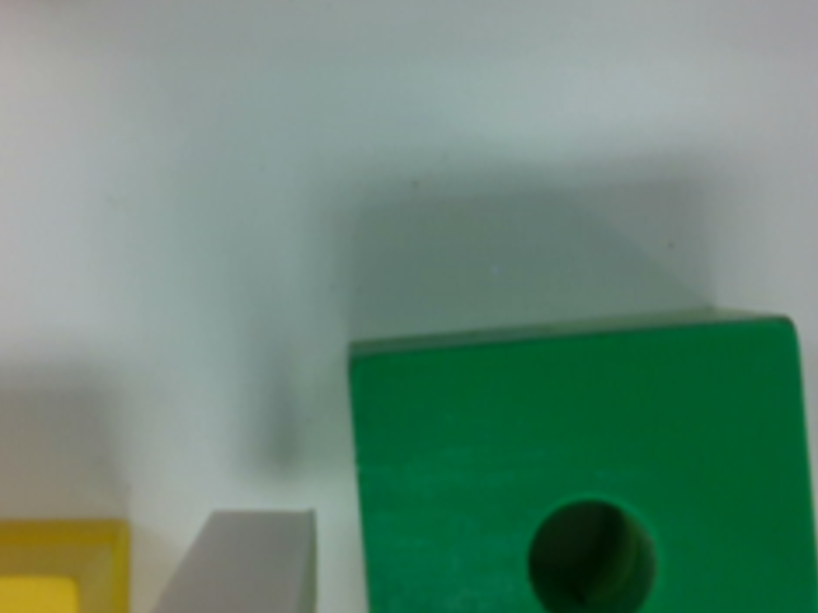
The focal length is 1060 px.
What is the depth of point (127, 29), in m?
0.16
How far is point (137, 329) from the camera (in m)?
0.16
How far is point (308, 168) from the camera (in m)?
0.16
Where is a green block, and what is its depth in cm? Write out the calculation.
Pixel: (645, 534)
Endpoints: (367, 531), (811, 492)
Size in pixels = √((811 - 367)² + (531 - 492)²) = 446 px
Real size ≈ 5.5 cm
Distance from the camera = focal length × real size / size in pixels = 1060 × 5.5 / 446 = 13.1 cm
